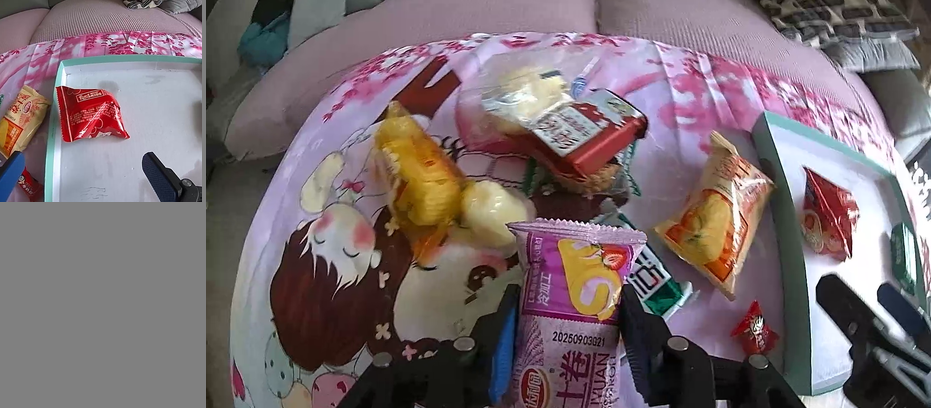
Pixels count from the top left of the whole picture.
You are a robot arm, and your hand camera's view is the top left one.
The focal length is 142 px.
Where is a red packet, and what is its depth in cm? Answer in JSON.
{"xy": [91, 114], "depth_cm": 13.2}
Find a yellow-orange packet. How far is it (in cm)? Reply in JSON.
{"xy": [20, 118], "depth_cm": 17.1}
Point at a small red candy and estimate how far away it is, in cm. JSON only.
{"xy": [30, 185], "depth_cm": 13.6}
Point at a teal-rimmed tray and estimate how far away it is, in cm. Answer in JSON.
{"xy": [54, 109], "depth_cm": 17.1}
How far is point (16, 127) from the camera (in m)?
0.165
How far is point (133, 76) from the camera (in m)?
0.217
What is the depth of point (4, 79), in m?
0.261
